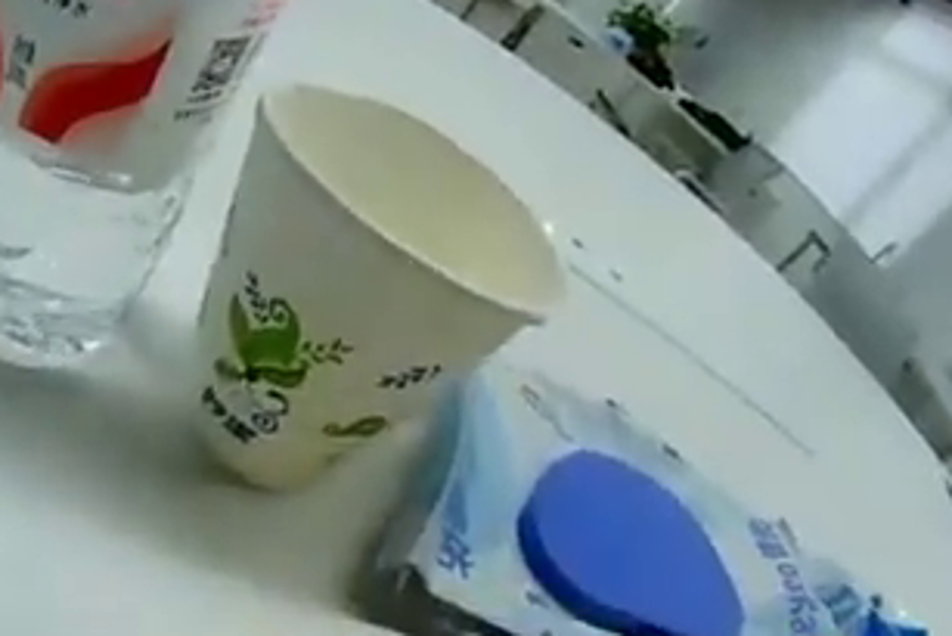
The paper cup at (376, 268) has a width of 0.061 m.
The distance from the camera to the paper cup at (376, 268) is 0.110 m.
